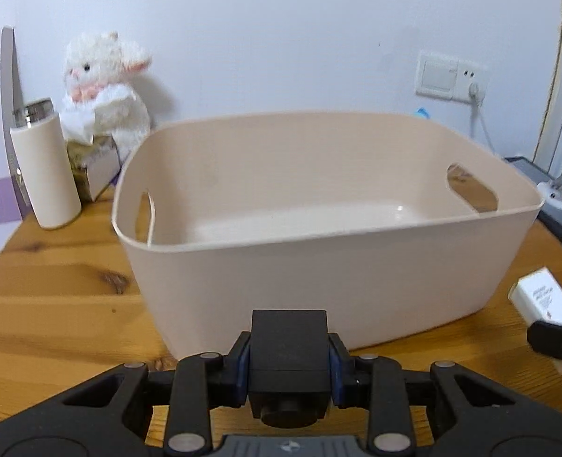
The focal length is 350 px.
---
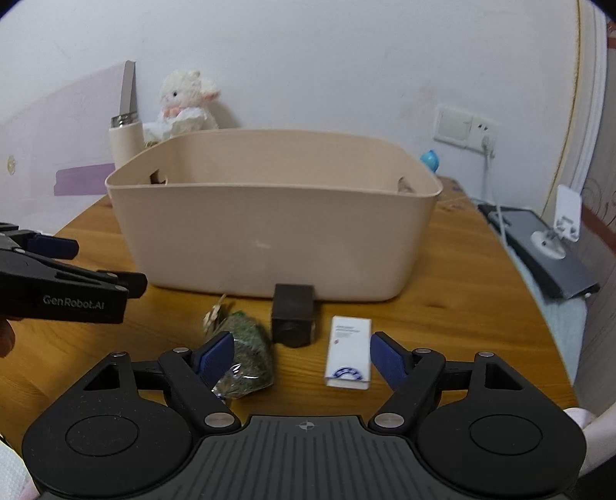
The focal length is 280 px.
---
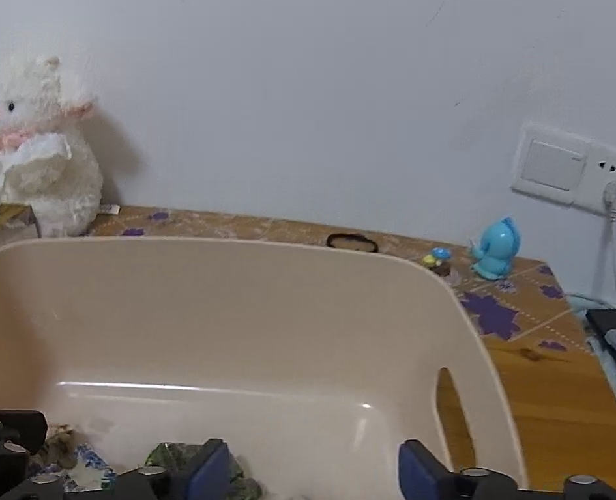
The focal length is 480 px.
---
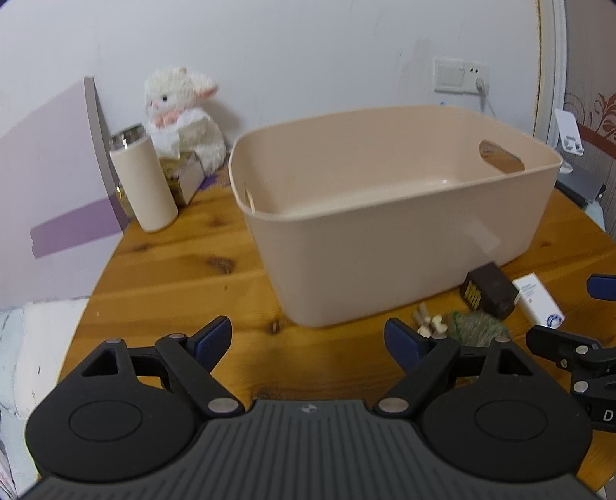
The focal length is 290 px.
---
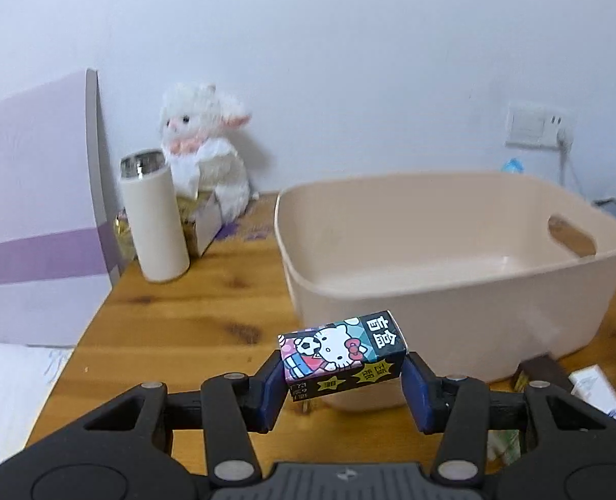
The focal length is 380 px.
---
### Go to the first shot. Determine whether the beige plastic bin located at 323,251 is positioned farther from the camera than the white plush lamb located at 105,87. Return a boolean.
false

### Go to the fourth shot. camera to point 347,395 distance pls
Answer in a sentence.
The distance from the camera to point 347,395 is 18.2 cm.

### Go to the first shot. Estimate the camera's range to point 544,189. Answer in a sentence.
The z-distance from the camera to point 544,189 is 56.6 cm.

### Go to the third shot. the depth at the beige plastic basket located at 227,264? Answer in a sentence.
The distance between the lens and the beige plastic basket located at 227,264 is 29.3 cm.

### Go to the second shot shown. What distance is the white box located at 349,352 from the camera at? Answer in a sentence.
The white box located at 349,352 has a depth from the camera of 20.7 cm.

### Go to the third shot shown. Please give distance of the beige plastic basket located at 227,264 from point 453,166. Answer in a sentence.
The vector from the beige plastic basket located at 227,264 to point 453,166 has a length of 36.0 cm.

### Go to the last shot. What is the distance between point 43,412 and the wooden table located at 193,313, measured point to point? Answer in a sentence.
The actual distance between point 43,412 and the wooden table located at 193,313 is close to 19.4 cm.

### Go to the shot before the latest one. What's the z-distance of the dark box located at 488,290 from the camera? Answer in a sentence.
The dark box located at 488,290 sits 19.4 cm from the camera.

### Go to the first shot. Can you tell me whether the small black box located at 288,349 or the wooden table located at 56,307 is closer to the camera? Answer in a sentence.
Of the two, the small black box located at 288,349 and the wooden table located at 56,307, the one nearest the camera is the small black box.

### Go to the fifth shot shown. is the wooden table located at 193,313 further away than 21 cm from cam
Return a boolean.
true

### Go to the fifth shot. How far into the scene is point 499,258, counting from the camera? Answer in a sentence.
Relative to the camera, point 499,258 sits at a depth of 41.9 cm.

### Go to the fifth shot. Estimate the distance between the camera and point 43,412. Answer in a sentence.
As far as I can tell, point 43,412 is 26.2 cm from the camera.

